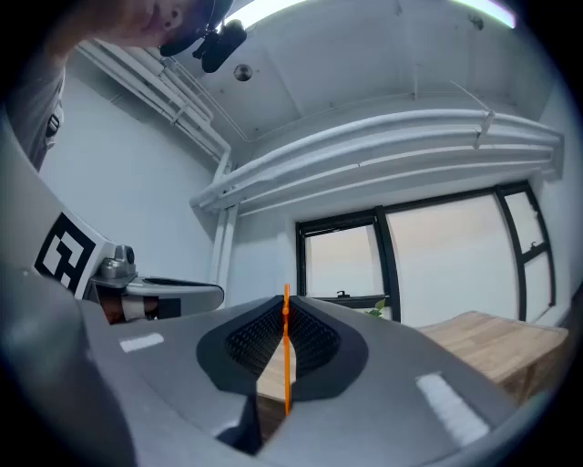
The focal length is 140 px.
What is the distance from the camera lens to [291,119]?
64.03 inches

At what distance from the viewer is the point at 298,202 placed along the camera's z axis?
4.537 feet

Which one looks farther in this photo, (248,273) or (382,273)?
(248,273)

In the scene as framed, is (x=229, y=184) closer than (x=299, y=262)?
Yes

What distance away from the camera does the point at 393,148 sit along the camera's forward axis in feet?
2.549

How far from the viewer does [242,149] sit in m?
2.060

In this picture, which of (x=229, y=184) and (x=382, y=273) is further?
(x=229, y=184)

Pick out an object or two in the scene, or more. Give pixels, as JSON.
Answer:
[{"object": "stick", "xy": [286, 351]}]

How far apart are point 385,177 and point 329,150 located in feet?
1.833

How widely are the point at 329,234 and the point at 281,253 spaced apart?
21.74 inches

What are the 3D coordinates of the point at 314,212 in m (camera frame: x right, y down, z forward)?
(0.225, -0.198, 1.360)

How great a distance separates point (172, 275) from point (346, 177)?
2014 mm

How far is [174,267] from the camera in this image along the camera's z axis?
46.97 inches

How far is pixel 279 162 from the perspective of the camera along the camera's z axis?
986 mm

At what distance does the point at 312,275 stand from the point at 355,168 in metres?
1.105

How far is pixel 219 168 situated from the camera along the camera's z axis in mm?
1390

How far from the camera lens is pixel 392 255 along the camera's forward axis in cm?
103.0

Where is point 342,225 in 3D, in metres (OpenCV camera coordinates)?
(0.514, -0.062, 1.345)
